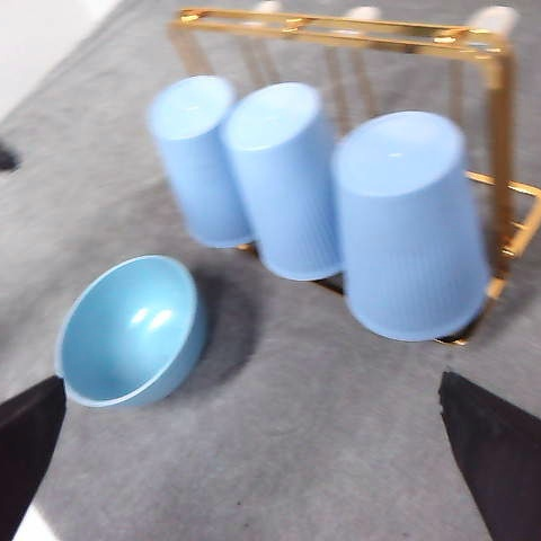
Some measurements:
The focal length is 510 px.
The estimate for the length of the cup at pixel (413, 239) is 12.4 centimetres.
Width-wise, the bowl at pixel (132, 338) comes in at 11.9 centimetres.
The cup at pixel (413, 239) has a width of 6.7 centimetres.
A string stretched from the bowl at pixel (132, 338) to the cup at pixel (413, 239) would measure 26.2 centimetres.
